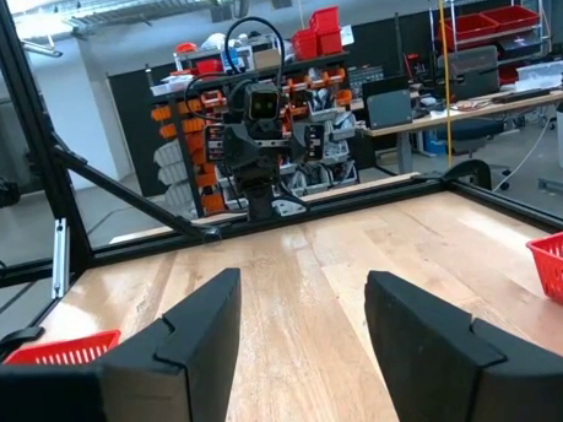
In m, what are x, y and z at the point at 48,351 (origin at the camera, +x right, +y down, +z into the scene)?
(-0.225, 0.136, 0.372)

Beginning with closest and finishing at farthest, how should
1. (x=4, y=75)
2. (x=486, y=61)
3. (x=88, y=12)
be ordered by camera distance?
(x=4, y=75) → (x=486, y=61) → (x=88, y=12)

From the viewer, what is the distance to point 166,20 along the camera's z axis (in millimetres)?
4121

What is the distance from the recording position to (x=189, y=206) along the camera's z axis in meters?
2.815

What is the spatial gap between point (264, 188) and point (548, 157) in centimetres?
376.8

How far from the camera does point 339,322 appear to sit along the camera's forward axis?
42.5 cm

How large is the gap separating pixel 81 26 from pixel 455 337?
488.3 centimetres

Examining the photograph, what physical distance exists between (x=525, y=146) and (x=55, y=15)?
15.515 ft

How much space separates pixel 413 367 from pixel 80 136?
490.4 centimetres

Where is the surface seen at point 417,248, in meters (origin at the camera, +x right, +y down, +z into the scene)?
(0.185, 0.051, 0.556)

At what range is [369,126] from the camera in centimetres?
228.1

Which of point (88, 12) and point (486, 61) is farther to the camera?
point (88, 12)

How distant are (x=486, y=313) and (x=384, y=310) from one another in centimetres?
35.9

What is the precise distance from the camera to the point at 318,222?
0.722 m

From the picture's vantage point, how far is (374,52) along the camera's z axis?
3892 mm

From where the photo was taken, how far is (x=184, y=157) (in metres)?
2.618

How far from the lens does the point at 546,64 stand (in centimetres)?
257.0

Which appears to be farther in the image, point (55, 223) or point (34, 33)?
point (34, 33)

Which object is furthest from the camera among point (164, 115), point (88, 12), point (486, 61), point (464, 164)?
point (88, 12)

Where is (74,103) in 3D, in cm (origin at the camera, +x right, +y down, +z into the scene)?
(-226.3, -117.0, 426.2)

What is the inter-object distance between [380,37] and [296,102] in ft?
6.739

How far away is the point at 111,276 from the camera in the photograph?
0.656 meters

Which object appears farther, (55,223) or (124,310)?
(55,223)
